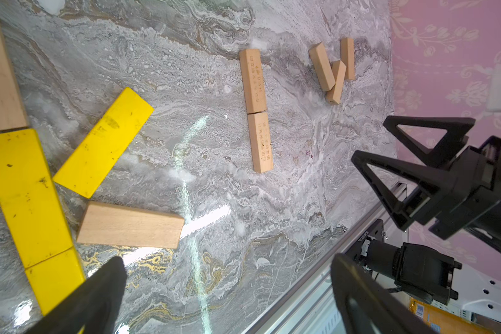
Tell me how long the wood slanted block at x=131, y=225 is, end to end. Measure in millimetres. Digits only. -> 88
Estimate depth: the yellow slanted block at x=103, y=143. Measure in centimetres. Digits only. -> 17.8
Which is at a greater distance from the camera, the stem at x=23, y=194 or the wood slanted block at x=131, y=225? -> wood slanted block
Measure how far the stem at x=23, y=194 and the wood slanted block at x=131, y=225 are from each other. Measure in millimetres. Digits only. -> 80
